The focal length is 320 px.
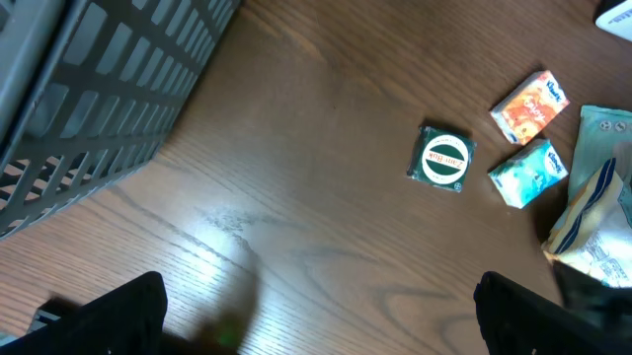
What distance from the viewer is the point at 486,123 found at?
389mm

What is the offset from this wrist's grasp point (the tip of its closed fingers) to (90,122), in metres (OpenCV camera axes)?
(-0.125, -0.064, 0.080)

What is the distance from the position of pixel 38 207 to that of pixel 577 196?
1.736 ft

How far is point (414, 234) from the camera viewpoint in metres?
0.399

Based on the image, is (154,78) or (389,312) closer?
(154,78)

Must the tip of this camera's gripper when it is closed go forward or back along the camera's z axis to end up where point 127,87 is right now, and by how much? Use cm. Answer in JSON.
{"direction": "forward", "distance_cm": 10.1}

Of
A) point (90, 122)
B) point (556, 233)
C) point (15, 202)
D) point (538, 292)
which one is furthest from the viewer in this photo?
point (538, 292)

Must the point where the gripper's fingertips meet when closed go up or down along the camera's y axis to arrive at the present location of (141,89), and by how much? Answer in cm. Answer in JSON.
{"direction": "up", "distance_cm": 9.5}

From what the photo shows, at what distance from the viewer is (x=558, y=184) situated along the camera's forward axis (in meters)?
0.408

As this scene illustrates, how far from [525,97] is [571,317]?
0.364 metres

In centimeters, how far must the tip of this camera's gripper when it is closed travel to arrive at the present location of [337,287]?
32.2

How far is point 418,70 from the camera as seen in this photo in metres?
0.375

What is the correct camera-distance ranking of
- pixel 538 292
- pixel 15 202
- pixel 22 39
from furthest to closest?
pixel 538 292 → pixel 15 202 → pixel 22 39

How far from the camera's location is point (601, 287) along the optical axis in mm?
285

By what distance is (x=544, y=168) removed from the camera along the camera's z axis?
367mm

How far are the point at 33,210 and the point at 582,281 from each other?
433 millimetres

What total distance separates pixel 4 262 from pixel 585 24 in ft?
2.423

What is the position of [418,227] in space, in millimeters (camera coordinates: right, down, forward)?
(124, 61, 399)

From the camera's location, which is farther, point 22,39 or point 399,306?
point 399,306

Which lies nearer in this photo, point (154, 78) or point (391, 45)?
point (154, 78)

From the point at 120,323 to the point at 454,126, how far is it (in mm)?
389

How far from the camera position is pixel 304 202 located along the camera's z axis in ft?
1.255

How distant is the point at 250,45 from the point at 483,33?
0.273 metres

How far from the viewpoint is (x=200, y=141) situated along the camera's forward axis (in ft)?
1.194

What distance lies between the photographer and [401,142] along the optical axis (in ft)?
1.258

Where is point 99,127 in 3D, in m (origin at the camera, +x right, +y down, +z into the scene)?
(-0.130, -0.030, 0.188)

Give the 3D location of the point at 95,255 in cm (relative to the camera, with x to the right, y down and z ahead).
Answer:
(-26.0, 9.0, 37.0)
